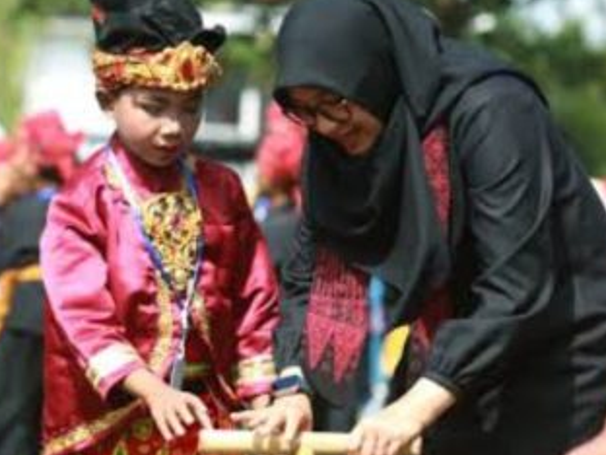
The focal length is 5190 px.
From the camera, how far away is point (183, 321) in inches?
508

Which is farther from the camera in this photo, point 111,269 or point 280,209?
point 280,209

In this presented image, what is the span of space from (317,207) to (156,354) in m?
1.40

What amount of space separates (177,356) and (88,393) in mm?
266

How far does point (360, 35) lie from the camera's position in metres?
10.9

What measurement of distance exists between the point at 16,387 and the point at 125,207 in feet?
49.0

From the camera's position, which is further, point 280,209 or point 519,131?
point 280,209

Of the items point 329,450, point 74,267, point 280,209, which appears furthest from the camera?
point 280,209

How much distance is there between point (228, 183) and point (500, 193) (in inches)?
90.0

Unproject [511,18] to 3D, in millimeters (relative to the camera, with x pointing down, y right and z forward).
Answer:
(-2385, 2385, 59322)

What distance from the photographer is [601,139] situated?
76261mm

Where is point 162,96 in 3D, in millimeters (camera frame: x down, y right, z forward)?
(-322, -346, 12774)

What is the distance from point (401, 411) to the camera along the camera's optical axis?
35.2ft

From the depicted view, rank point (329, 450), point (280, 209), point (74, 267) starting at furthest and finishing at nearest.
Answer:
point (280, 209) > point (74, 267) > point (329, 450)

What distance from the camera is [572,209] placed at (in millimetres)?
11381

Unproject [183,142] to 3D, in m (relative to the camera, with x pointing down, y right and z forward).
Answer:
(-0.21, -0.30, 12.83)

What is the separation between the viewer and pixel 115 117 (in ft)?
42.5

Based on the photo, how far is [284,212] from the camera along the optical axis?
2631 cm

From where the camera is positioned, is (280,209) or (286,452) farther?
(280,209)

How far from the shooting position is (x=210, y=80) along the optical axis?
1306 cm

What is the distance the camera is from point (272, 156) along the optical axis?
2662cm

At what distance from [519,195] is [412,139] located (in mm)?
257

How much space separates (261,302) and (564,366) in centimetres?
208
